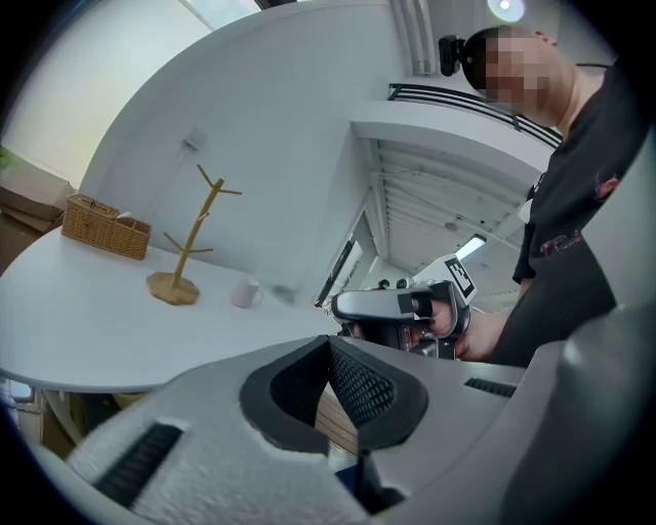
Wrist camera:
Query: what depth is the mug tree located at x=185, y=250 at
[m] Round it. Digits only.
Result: 0.3
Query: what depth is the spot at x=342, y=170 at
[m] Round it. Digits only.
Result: 1.5
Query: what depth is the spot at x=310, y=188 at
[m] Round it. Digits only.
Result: 1.2
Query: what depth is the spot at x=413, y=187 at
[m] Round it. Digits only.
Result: 2.0
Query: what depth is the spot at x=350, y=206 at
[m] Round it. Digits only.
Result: 2.0
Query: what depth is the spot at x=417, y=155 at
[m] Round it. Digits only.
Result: 1.5
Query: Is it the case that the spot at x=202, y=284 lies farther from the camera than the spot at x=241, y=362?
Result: yep
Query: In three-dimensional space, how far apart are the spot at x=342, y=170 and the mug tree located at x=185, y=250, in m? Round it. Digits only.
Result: 1.6
